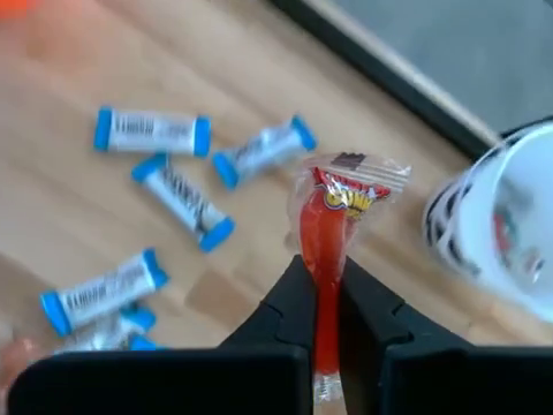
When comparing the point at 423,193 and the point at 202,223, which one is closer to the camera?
the point at 202,223

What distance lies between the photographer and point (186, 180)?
13.16 inches

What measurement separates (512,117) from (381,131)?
1334 mm

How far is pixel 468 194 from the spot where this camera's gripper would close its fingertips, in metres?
0.228

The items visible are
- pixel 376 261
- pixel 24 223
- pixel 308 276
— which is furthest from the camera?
pixel 376 261

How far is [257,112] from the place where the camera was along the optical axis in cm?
35.4

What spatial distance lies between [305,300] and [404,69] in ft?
1.175

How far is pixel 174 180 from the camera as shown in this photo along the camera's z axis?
33.0cm

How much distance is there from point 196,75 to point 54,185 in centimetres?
15.5

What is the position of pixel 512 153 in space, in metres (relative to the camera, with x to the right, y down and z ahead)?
(0.172, -0.039, 0.263)

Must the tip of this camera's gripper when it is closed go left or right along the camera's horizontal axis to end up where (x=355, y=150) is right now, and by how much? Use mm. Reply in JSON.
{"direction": "right", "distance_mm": 62}

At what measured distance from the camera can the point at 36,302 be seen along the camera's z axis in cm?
31.2

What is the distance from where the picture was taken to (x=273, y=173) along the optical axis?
35.2cm

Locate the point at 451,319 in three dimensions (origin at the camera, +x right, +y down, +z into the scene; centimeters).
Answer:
(17.7, 11.4, 36.9)

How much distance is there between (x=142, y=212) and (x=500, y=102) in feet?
4.944

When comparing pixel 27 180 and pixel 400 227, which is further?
pixel 400 227

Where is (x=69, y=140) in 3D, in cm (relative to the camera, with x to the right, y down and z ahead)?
(-17.7, -5.8, 32.6)

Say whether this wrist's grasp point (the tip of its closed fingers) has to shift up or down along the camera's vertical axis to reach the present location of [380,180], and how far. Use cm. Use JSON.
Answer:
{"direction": "up", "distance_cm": 2.6}

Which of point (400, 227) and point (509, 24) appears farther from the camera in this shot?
point (509, 24)

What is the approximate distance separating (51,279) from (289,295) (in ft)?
1.003

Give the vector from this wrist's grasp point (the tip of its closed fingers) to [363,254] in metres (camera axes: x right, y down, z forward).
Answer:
(0.070, 0.027, 0.252)

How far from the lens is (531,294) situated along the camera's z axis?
0.295m

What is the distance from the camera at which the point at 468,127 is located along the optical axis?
0.375 metres

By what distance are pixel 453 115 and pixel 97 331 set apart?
1.258 ft

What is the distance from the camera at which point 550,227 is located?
1.057 feet

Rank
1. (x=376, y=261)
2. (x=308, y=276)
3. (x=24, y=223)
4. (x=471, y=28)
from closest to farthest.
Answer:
(x=308, y=276), (x=24, y=223), (x=376, y=261), (x=471, y=28)

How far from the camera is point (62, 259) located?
31.8 centimetres
